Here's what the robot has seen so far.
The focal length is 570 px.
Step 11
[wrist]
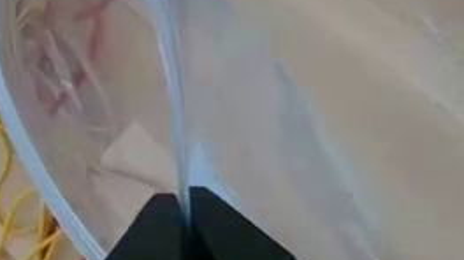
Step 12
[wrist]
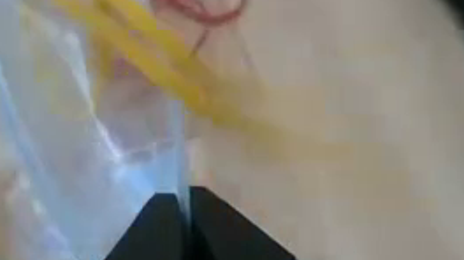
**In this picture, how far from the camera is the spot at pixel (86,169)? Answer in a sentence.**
Along the camera's viewing axis, the spot at pixel (86,169) is 0.242 meters out.

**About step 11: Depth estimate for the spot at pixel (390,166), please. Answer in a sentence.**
From where the picture was taken, the spot at pixel (390,166) is about 0.236 meters away.

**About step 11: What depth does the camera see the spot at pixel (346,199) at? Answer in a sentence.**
The distance between the lens and the spot at pixel (346,199) is 0.240 meters.

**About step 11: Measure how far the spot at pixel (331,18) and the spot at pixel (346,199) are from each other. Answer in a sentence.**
The distance separating the spot at pixel (331,18) and the spot at pixel (346,199) is roughly 0.075 meters.

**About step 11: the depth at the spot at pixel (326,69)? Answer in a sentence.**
Looking through the camera, the spot at pixel (326,69) is about 0.247 meters away.

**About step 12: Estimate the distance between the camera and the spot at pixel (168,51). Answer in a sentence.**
The camera sees the spot at pixel (168,51) at a depth of 0.265 meters.

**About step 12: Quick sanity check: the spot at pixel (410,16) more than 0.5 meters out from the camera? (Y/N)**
N

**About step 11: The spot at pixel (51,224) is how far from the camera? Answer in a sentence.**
Seen from the camera, the spot at pixel (51,224) lies at a depth of 0.259 meters.

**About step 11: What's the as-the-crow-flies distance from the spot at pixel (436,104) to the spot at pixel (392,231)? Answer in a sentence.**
Measured in 3D, the distance from the spot at pixel (436,104) to the spot at pixel (392,231) is 0.051 meters.

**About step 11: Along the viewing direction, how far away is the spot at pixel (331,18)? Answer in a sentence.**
Along the camera's viewing axis, the spot at pixel (331,18) is 0.250 meters out.

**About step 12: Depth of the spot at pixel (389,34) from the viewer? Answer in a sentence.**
The picture puts the spot at pixel (389,34) at a depth of 0.290 meters.

